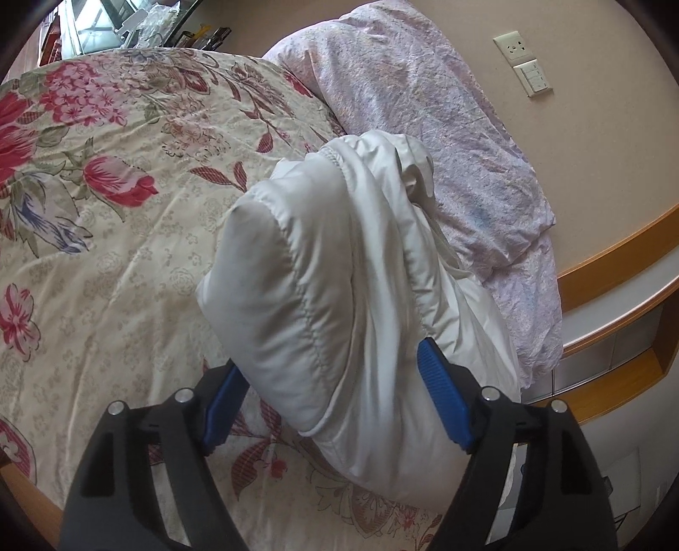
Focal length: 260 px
Guess how far the point at 493,208 is from the lens.
428 mm

Guess how far the point at 458,172 is from the lens.
411 mm

Guess how far the point at 388,125 is from the lens.
364 mm

Guess how far the point at 351,493 is from the lens.
135 mm

